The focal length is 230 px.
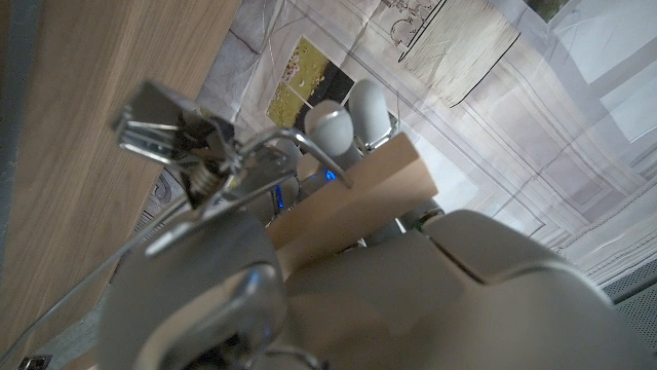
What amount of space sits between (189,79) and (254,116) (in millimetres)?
131

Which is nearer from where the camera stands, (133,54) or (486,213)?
(133,54)

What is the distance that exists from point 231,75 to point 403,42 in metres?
0.330

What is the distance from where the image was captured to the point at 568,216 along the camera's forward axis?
1.364 feet

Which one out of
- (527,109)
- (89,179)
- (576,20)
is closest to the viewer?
(576,20)

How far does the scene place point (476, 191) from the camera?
1.360 ft

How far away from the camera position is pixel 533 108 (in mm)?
348

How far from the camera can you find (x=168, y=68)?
38.0 cm

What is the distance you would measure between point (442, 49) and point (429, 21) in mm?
41

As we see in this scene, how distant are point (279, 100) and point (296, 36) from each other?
0.102m

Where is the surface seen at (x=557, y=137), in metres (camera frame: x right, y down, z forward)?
(0.379, -0.079, 0.369)

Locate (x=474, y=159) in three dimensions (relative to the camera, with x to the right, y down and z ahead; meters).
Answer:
(0.260, -0.049, 0.392)

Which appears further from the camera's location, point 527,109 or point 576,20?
point 527,109

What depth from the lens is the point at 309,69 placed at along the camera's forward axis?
0.394 metres

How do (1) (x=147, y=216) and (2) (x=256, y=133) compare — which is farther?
(1) (x=147, y=216)

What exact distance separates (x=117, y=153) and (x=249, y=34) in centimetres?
31.2

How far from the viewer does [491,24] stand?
0.993 ft

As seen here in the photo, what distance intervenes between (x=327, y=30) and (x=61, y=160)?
1.439 ft

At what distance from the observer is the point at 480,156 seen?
1.278 ft

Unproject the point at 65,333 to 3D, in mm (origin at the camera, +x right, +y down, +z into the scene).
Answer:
(-762, 387, 675)

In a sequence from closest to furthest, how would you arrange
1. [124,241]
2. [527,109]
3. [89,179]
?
[527,109]
[89,179]
[124,241]

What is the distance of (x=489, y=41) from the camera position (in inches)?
12.17

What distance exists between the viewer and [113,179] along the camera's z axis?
0.441 meters
